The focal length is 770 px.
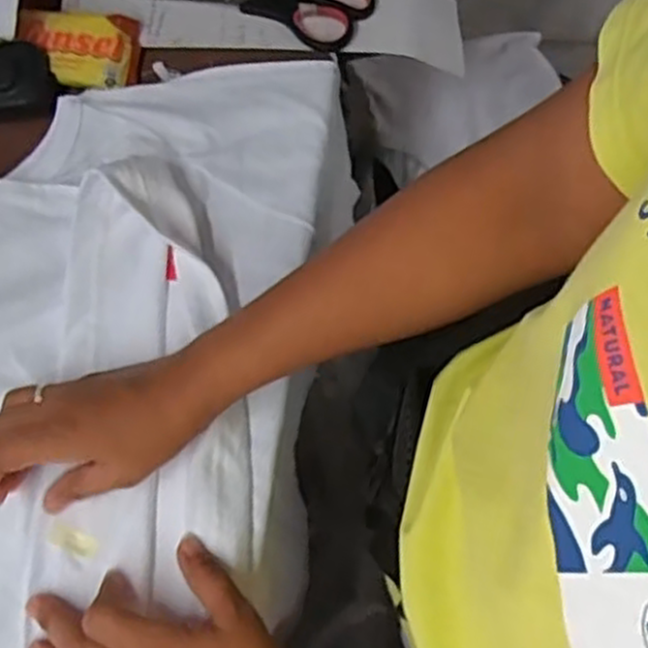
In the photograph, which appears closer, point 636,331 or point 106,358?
point 636,331

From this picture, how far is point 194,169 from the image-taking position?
0.53m

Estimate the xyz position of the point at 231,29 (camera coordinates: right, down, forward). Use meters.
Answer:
(-0.070, -0.223, 0.570)

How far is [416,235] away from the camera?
37.9 cm

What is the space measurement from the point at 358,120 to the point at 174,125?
0.41 meters

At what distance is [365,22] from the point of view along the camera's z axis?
0.57 metres

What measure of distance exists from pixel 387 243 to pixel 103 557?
252mm

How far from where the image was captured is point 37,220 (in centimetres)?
50.9

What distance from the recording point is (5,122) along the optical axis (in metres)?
0.54

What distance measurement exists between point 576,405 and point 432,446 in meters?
0.16

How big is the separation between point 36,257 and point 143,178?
0.09 meters

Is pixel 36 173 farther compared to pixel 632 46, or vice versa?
pixel 36 173

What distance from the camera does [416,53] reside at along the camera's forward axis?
1.890 ft

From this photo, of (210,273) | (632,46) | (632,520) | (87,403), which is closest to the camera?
(632,520)

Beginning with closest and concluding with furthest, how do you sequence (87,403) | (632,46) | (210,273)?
(632,46), (87,403), (210,273)

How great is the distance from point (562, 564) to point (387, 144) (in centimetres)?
70.5

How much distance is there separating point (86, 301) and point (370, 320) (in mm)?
203

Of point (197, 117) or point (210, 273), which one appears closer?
point (210, 273)

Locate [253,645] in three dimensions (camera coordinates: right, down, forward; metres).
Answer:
(-0.036, 0.164, 0.411)

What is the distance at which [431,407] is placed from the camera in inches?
15.48

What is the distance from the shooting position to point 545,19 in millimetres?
1509

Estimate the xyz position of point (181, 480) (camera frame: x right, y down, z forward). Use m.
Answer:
(-0.083, 0.090, 0.459)

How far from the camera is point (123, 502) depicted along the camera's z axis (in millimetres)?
469
